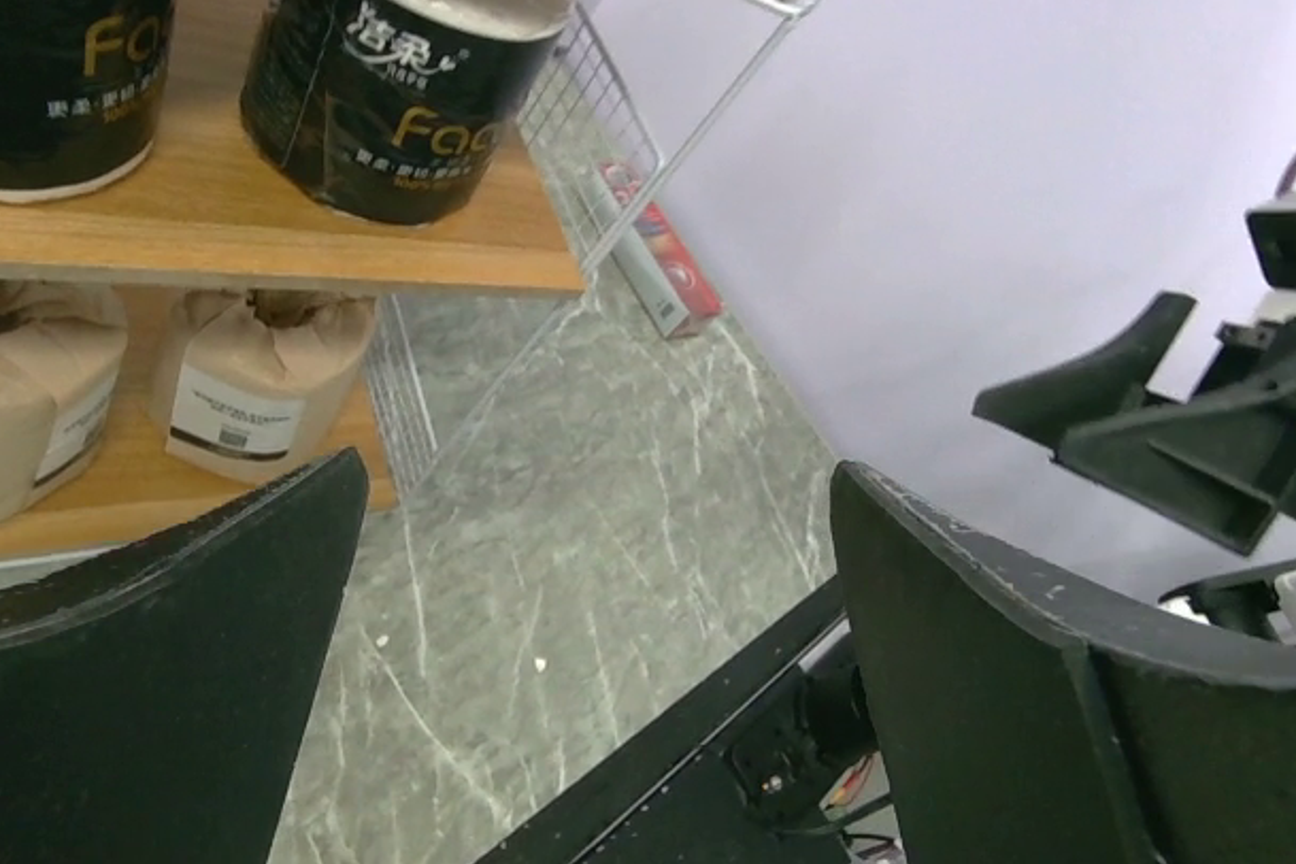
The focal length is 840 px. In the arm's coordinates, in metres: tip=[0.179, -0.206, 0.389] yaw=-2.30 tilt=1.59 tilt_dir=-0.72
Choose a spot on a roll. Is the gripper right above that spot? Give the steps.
Roll: at (420, 7)
Spot straight below the gripper: (177, 848)
Gap right in the image ~ -0.053 m (measured parallel to the ground, though from here the point appears right of the landing spot)
Gap up in the image ~ 0.174 m
Image right, in the arm's axes = (cos(yaw), sin(yaw)) = (cos(-2.30), sin(-2.30)) = (-0.666, -0.746)
Image up, in the arm's axes = (-sin(yaw), cos(yaw)) = (0.746, -0.666)
Move = gap right * image right + gap up * image up = -0.053 * (-0.666, -0.746) + 0.174 * (0.746, -0.666) = (0.165, -0.076) m
Target = tip + move = (0.179, -0.206) + (0.165, -0.076) = (0.344, -0.282) m
Distance to move = sqrt(0.165**2 + (-0.076)**2) = 0.182 m
Lined up (within 0.02 m)? 0.182 >= 0.02, so no
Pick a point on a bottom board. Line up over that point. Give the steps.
Bottom board: at (135, 492)
Spot straight below the gripper: (177, 848)
Gap right in the image ~ -0.081 m
Gap up in the image ~ 0.163 m
Image right, in the arm's axes = (cos(yaw), sin(yaw)) = (cos(-2.30), sin(-2.30)) = (-0.666, -0.746)
Image up, in the arm's axes = (-sin(yaw), cos(yaw)) = (0.746, -0.666)
Move = gap right * image right + gap up * image up = -0.081 * (-0.666, -0.746) + 0.163 * (0.746, -0.666) = (0.176, -0.048) m
Target = tip + move = (0.179, -0.206) + (0.176, -0.048) = (0.355, -0.254) m
Distance to move = sqrt(0.176**2 + (-0.048)**2) = 0.182 m
Lined up before the move (within 0.02 m)? 0.182 >= 0.02, so no
